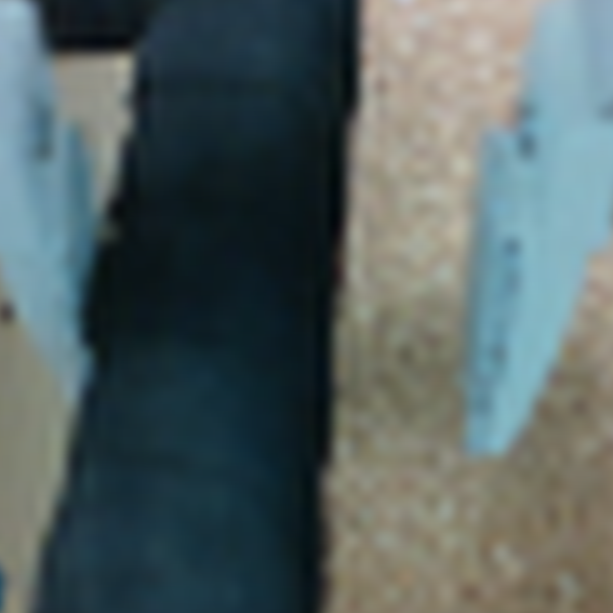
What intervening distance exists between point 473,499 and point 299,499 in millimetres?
164

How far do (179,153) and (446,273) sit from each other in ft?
0.594

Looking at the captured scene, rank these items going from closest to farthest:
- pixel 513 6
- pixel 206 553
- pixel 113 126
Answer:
pixel 206 553 < pixel 113 126 < pixel 513 6

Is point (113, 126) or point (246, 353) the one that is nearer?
point (246, 353)

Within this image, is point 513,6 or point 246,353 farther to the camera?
point 513,6

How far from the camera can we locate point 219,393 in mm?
145

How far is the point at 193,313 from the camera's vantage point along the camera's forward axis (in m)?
0.151

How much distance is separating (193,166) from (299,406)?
33 millimetres

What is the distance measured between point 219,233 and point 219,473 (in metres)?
0.030

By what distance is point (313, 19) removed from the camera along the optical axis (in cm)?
17.7

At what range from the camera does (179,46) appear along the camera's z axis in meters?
0.176

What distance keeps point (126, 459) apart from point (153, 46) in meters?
0.061

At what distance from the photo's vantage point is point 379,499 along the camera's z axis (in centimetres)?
30.9

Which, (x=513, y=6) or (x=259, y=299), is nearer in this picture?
(x=259, y=299)

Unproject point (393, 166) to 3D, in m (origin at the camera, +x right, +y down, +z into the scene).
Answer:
(0.023, -0.036, 0.366)

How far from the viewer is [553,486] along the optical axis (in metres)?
0.297

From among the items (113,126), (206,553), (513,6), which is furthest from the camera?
(513,6)

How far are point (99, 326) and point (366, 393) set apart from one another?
0.577 ft

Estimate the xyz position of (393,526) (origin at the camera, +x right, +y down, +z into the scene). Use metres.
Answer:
(0.019, 0.048, 0.304)

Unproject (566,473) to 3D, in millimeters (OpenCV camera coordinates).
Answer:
(56, 36, 298)

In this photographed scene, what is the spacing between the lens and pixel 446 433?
31.3 cm

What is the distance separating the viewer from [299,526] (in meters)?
0.141

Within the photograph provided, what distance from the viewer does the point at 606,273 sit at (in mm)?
325
